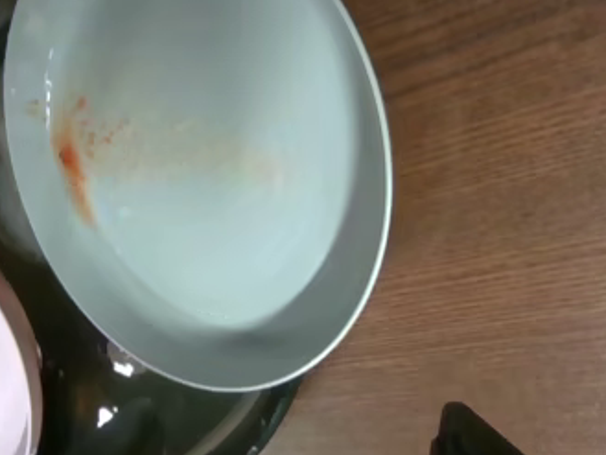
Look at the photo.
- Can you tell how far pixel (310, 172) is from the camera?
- 237 mm.
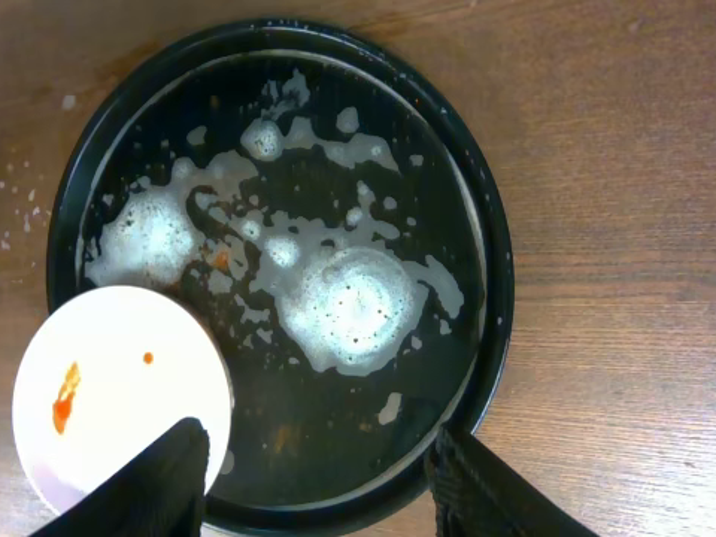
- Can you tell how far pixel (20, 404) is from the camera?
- 364 mm.
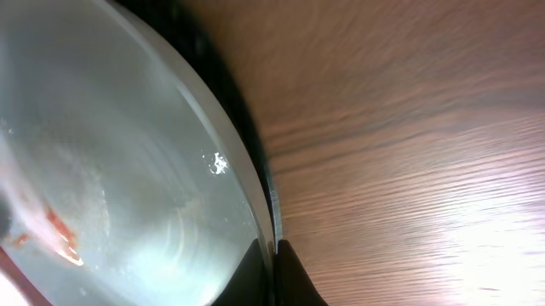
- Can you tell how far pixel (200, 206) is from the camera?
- 117 mm.
